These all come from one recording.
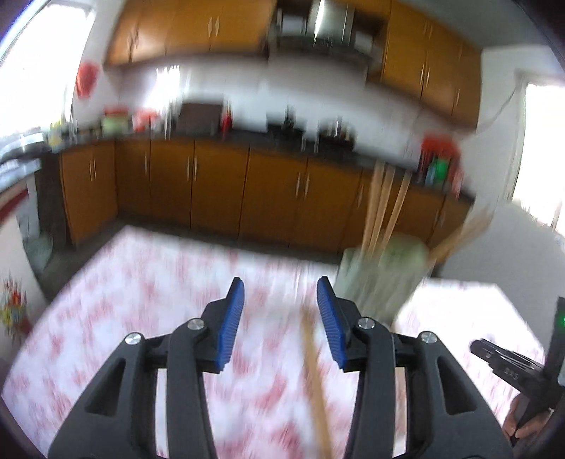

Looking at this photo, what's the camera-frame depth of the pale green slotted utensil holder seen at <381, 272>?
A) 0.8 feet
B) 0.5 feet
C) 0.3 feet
A
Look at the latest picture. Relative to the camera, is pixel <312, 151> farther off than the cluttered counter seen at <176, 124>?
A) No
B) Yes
A
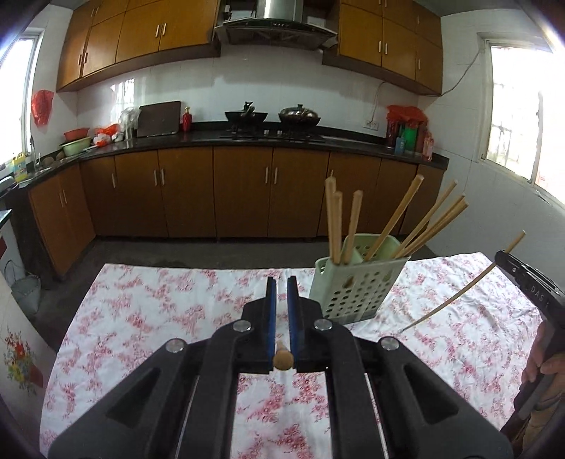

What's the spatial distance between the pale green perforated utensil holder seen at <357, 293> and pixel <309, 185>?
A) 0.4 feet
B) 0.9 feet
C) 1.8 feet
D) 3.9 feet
D
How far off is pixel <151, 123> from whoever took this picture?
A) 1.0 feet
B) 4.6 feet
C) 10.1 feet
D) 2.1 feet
B
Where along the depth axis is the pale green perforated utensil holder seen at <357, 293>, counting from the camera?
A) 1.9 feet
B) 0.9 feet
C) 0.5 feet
B
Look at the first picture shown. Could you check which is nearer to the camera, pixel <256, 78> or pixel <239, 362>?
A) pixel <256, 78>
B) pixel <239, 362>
B
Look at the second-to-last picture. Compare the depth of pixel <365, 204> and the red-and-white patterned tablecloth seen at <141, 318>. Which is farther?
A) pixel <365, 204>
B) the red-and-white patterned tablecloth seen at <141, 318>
A
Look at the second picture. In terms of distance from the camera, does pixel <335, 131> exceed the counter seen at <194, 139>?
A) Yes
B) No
A
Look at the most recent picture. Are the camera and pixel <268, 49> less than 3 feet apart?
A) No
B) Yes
A
